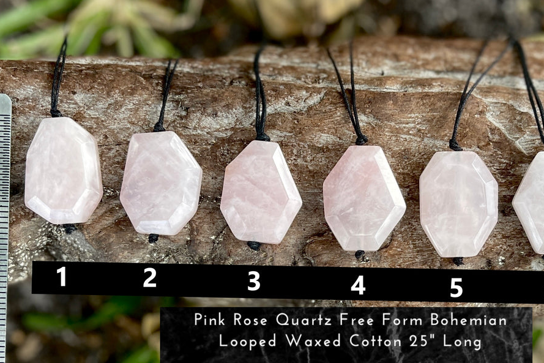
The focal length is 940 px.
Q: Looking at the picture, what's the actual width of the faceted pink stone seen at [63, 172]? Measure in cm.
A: 2.3 centimetres.
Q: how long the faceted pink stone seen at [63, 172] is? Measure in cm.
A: 3.4 centimetres.
